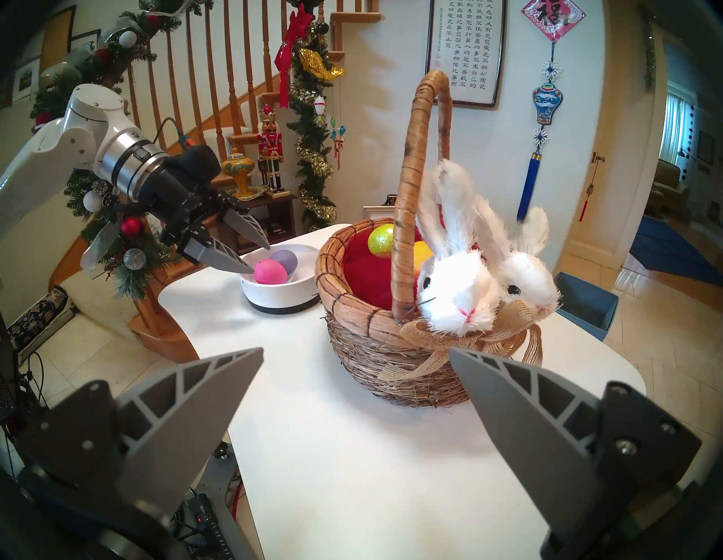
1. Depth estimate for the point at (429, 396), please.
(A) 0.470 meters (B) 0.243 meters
(B)
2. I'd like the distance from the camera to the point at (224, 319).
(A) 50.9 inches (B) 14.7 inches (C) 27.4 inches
(B)
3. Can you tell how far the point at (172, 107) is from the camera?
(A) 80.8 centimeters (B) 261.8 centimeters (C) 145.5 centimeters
(C)
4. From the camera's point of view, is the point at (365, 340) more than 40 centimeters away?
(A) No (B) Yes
(A)
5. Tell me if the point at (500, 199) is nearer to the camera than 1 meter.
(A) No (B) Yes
(A)
